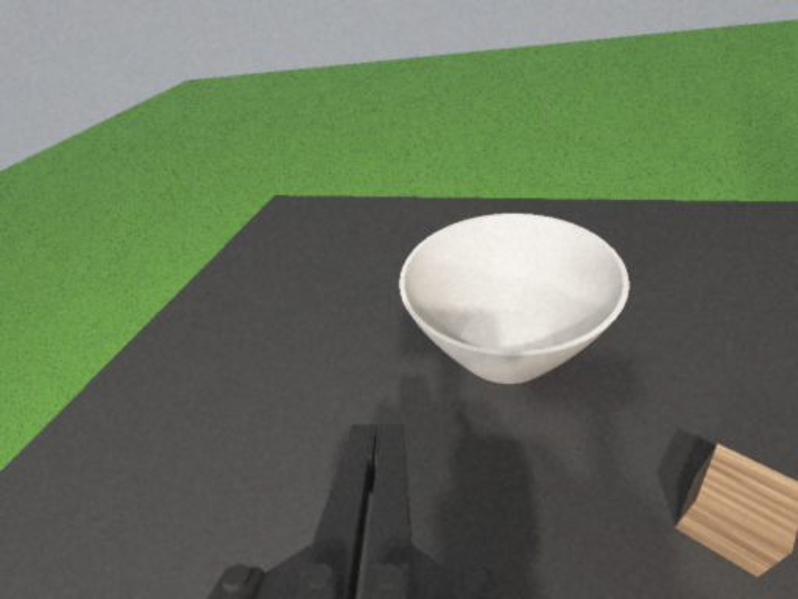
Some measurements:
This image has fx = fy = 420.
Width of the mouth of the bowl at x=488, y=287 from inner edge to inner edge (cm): 13.6
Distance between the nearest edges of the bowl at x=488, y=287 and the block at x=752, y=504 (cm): 7.4
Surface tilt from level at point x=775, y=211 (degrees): 0
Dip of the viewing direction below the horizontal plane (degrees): 41
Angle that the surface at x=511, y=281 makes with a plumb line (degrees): 28
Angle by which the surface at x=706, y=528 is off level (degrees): 90
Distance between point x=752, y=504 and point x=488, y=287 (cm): 20.3
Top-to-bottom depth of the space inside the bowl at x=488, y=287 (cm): 6.9
